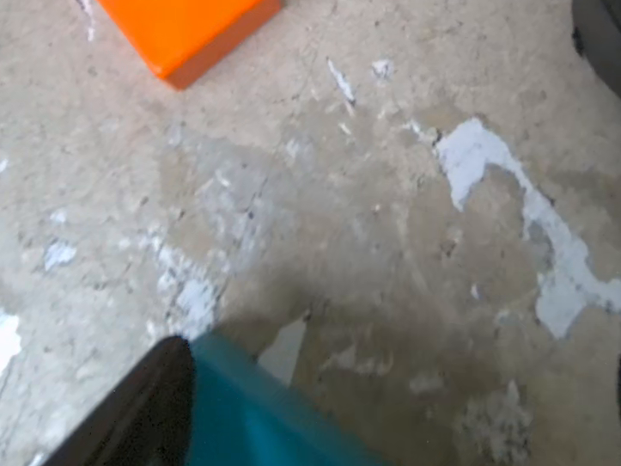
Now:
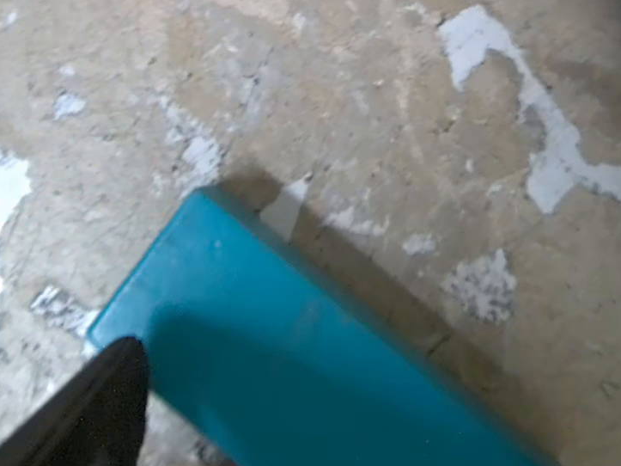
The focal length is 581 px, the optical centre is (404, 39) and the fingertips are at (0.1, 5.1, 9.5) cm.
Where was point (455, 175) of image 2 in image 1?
[460, 303]
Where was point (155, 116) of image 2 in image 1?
[148, 260]
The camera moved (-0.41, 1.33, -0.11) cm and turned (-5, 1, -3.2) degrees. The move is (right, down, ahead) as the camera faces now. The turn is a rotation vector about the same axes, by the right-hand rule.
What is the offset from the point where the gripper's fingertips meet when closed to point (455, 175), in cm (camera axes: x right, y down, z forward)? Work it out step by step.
Match in image 1: (460, 303)
Lens distortion: small, but non-square pixels can throw off triangulation
Depth by eye ≈ 12.6 cm
Right of the camera = (x - centre x) · depth / focal length = (455 - 404) · 12.6 / 581 = 1.1 cm
Down from the camera = (y - centre y) · depth / focal length = (175 - 39) · 12.6 / 581 = 2.9 cm
From the fingertips = (right, down, depth) - fingertips = (1.1, 2.9, 12.6) - (0.1, 5.1, 9.5) = (1.0, -2.2, 3.1) cm
Between the fingers? no
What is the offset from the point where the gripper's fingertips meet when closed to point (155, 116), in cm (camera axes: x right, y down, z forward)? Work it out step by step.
Match in image 1: (148, 260)
Lens distortion: small, but non-square pixels can throw off triangulation
Depth by eye ≈ 12.0 cm
Right of the camera = (x - centre x) · depth / focal length = (155 - 404) · 12.0 / 581 = -5.1 cm
Down from the camera = (y - centre y) · depth / focal length = (116 - 39) · 12.0 / 581 = 1.6 cm
From the fingertips = (right, down, depth) - fingertips = (-5.1, 1.6, 12.0) - (0.1, 5.1, 9.5) = (-5.2, -3.5, 2.5) cm
Between the fingers? no
